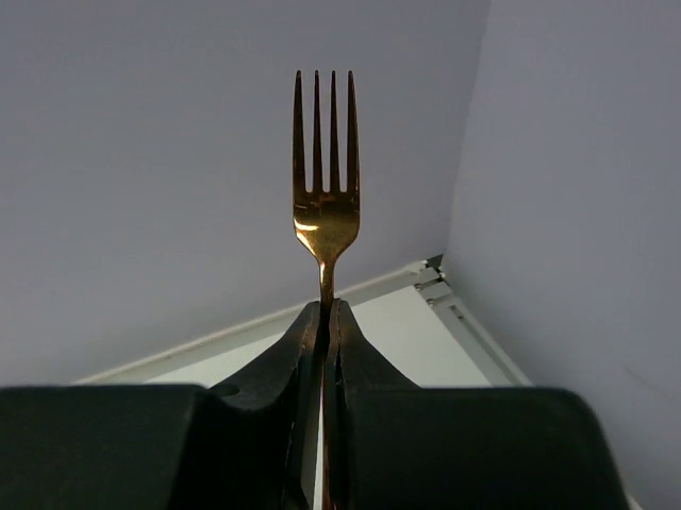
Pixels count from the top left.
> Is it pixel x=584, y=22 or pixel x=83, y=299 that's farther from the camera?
Pixel x=83, y=299 is deeper.
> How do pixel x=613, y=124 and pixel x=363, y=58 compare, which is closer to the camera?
Pixel x=613, y=124 sits closer.
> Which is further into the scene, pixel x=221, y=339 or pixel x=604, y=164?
Pixel x=221, y=339 is further.
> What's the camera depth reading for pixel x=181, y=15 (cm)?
Roughly 28.4 cm.
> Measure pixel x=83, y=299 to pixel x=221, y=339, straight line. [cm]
Around 14.1 cm, point to point.
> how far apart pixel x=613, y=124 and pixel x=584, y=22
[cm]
roughly 7.6 cm
